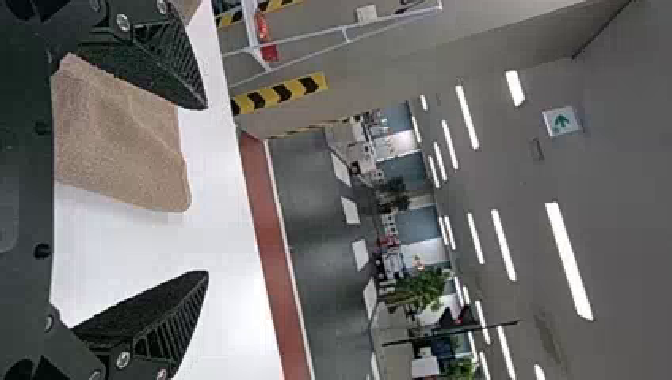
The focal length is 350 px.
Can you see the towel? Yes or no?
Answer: Yes.
